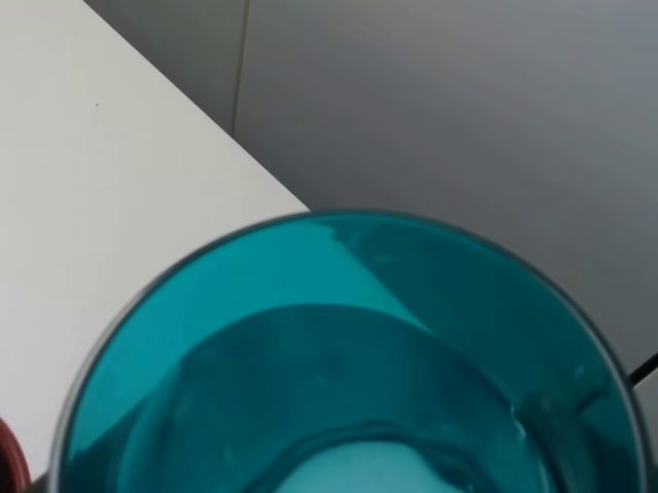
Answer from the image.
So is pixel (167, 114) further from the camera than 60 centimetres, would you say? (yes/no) no
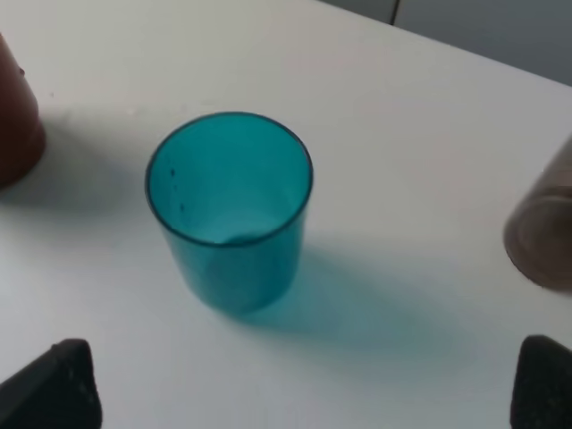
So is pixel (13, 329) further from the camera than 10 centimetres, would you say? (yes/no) yes
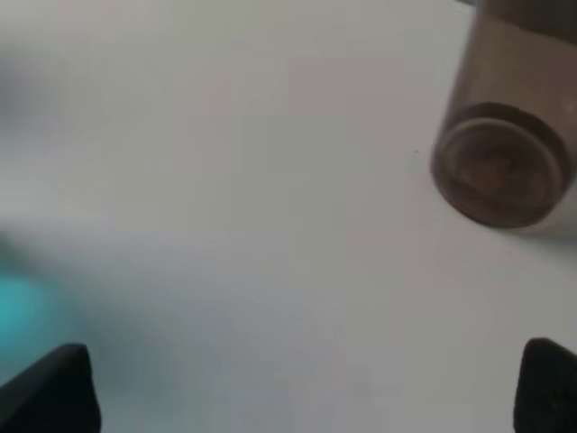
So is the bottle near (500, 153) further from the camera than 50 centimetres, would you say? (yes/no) no
